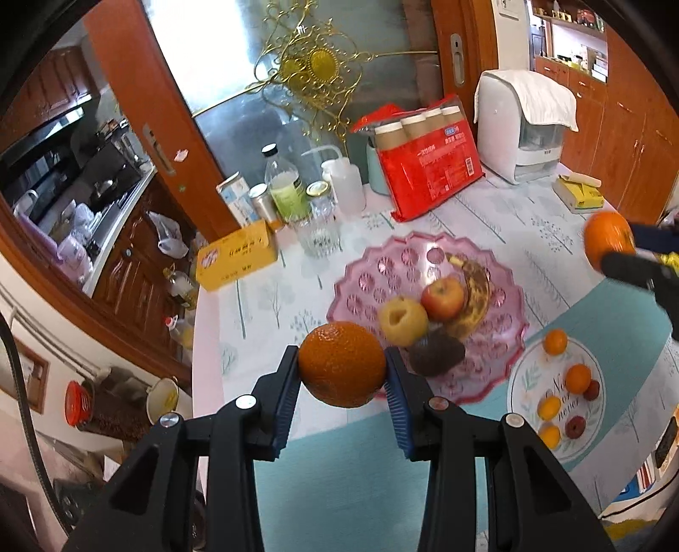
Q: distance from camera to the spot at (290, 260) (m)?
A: About 0.534 metres.
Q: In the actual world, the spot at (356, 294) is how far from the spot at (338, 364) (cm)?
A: About 29.6 centimetres.
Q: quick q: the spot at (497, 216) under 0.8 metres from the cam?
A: Yes.
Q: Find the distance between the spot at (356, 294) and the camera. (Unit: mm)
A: About 392 millimetres.
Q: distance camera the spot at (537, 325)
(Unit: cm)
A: About 33.0 centimetres.
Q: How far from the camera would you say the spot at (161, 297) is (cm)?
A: About 131.5 centimetres.
